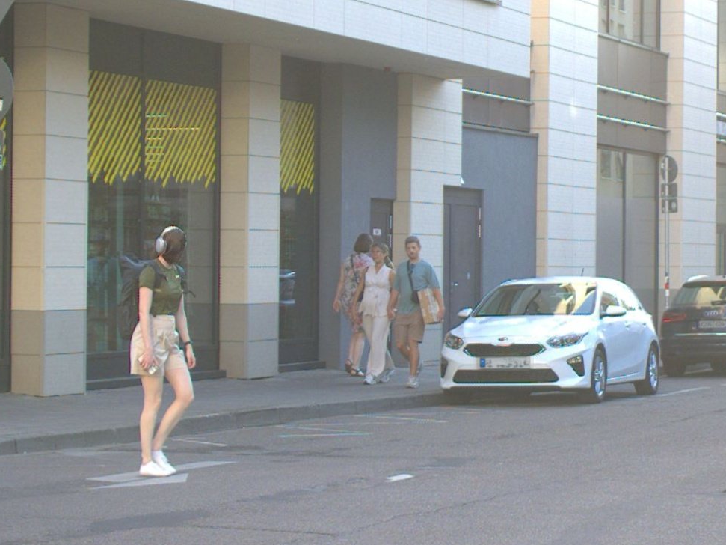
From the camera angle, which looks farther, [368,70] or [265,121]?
[368,70]

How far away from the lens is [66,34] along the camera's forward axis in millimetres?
25147

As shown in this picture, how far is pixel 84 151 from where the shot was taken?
83.2ft

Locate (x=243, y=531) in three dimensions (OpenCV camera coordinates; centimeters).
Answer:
(-68, 146, 1457)

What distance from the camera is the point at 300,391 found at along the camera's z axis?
27.5 metres

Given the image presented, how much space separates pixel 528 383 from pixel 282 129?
4.31 metres

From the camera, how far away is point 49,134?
2517cm

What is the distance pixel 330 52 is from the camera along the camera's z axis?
101 ft

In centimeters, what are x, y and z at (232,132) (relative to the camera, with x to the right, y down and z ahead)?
(-151, -160, 2960)

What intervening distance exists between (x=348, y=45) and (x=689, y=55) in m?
19.0

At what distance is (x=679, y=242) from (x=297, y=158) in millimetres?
18505

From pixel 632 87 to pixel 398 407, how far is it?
17389 mm

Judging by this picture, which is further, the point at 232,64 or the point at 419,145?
the point at 419,145

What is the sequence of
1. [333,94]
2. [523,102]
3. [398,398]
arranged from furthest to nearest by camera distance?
[523,102] → [333,94] → [398,398]

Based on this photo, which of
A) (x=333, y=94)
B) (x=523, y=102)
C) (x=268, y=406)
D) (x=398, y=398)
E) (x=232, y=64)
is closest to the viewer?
(x=268, y=406)

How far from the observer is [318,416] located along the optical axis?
25.3 m

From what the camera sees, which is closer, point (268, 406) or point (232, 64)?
point (268, 406)

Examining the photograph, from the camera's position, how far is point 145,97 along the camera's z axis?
89.9 feet

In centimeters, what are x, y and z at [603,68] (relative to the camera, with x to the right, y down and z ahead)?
(387, -327, 4119)

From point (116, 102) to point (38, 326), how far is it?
8.82 feet

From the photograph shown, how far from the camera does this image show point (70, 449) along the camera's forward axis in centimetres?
2065

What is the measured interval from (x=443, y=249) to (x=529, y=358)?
7.92 ft

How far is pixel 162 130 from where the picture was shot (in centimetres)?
2778
